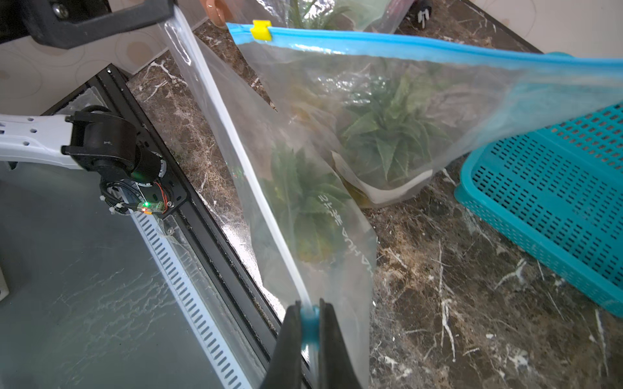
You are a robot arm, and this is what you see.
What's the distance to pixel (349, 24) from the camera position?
26.8 cm
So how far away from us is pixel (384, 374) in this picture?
34.7 cm
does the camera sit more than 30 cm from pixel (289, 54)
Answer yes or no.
No
